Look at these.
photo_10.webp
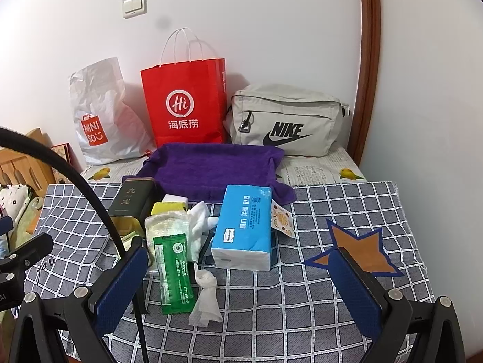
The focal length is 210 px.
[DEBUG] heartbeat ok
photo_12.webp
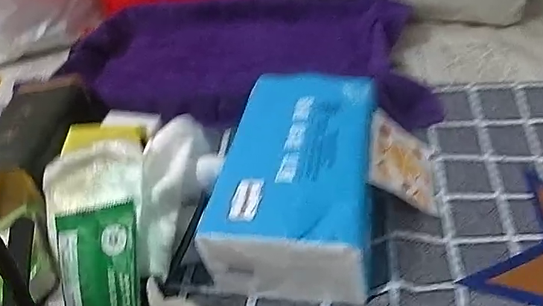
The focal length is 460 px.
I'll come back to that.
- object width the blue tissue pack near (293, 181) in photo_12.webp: 8.8 centimetres
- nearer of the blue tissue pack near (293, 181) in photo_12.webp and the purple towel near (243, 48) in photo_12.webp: the blue tissue pack
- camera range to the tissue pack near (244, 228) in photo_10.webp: 32.4 centimetres
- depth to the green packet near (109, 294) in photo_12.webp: 24.4 centimetres
